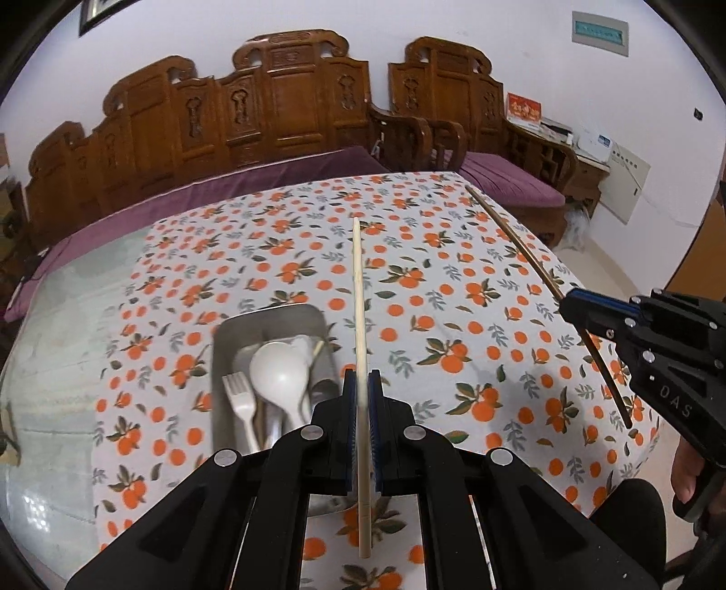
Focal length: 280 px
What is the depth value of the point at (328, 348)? Estimated at 31.9 centimeters.
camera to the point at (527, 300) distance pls Roughly 37.9 centimeters.
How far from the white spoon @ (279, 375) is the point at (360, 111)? Close to 126.7 centimeters.
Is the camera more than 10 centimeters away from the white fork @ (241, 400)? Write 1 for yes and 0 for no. 1
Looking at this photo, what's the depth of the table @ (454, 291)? Its depth is about 38.9 centimeters.
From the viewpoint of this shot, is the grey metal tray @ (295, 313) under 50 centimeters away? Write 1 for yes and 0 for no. 1
